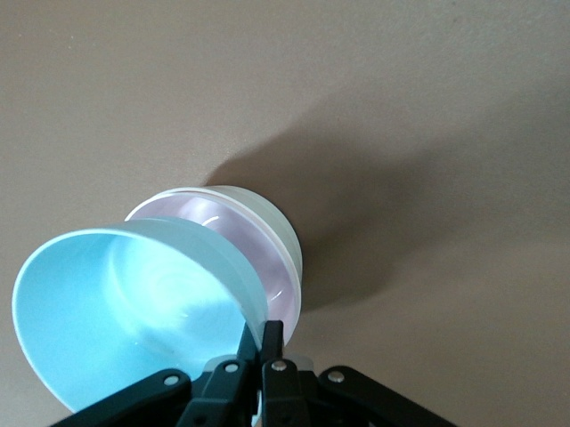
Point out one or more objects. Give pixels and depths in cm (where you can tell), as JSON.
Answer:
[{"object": "pink bowl", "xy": [254, 258]}, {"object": "white bowl", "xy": [278, 233], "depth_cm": 19.6}]

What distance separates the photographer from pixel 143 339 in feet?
0.600

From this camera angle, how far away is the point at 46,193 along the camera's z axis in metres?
0.278

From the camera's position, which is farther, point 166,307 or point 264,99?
point 264,99

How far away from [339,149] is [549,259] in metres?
0.128

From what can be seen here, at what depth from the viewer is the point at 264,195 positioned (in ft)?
0.735

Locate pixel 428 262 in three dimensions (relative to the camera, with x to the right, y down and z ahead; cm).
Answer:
(8.5, 2.9, 20.6)

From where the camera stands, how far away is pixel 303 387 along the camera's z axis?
11.2 cm

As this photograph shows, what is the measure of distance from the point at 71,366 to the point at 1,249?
0.236 meters

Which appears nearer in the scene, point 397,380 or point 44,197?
point 397,380

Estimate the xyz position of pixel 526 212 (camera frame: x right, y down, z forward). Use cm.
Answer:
(12.7, -0.1, 18.0)

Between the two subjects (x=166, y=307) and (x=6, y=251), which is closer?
(x=166, y=307)

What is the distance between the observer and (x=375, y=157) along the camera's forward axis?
197mm

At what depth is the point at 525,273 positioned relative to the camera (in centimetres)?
19.0

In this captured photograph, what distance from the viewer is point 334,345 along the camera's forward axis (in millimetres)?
244

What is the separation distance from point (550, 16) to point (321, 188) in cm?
13.4

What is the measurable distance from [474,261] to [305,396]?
0.139m

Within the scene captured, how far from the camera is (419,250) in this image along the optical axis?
0.206 m
